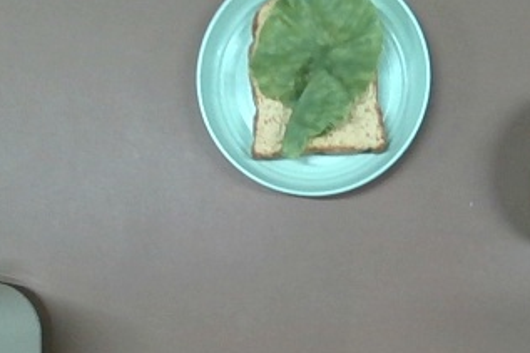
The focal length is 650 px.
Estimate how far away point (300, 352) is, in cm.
58.8
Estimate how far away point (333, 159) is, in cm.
57.2
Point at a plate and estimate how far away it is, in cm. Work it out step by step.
Pixel: (226, 99)
Edge pixels: (198, 78), (430, 78)
Size in pixels = 430 - 198 = 232 px
True size: about 19.9 cm
Distance = focal length * true size / size in pixels = 650 * 19.9 / 232 = 55.8 cm
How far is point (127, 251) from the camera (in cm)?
59.0
